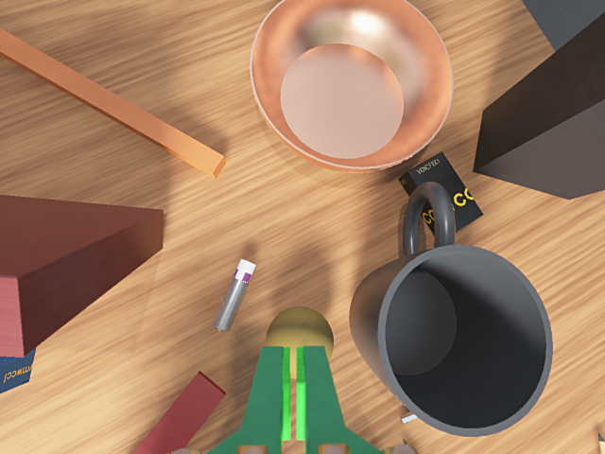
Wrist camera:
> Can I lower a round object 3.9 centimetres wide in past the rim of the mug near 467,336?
Yes.
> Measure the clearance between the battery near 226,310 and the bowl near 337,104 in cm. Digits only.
7.2
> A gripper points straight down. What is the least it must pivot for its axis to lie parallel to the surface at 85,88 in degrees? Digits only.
90
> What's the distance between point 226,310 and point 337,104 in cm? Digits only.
16.0
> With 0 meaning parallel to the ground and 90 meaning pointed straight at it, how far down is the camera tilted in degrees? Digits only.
79
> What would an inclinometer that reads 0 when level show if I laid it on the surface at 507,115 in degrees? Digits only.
90
